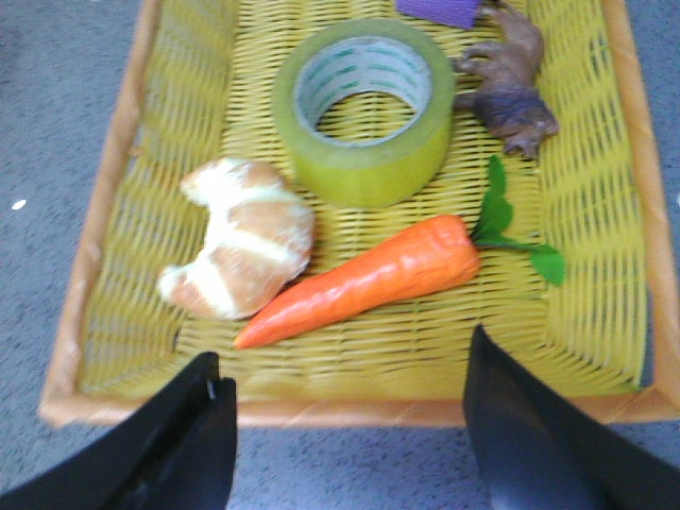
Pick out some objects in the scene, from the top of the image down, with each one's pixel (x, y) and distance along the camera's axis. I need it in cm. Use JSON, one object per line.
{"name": "green tape roll", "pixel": [344, 58], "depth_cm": 34.2}
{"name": "yellow wicker basket", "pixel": [199, 77], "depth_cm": 36.7}
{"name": "brown animal figurine", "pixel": [507, 101], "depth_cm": 32.8}
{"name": "toy croissant", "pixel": [259, 233], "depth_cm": 28.1}
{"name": "orange toy carrot", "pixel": [435, 254], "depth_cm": 27.9}

